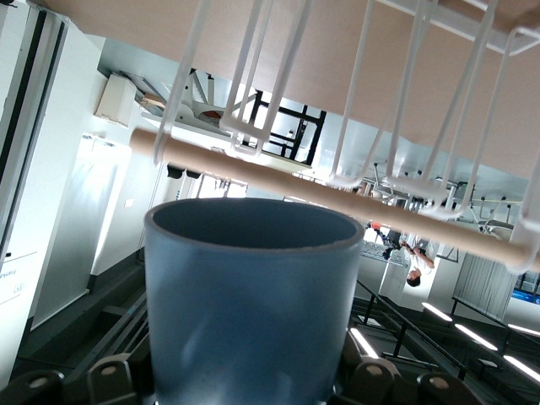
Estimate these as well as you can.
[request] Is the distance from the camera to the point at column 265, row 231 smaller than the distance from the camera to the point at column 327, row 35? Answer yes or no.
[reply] Yes.
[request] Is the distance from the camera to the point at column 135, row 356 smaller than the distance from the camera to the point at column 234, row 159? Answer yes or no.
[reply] Yes.
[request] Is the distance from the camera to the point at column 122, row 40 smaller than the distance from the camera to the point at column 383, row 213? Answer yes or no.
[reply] No.
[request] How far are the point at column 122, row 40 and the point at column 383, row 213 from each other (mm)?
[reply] 519
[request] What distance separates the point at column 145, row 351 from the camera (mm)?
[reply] 123
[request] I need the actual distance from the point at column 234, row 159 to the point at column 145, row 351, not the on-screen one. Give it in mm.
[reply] 96
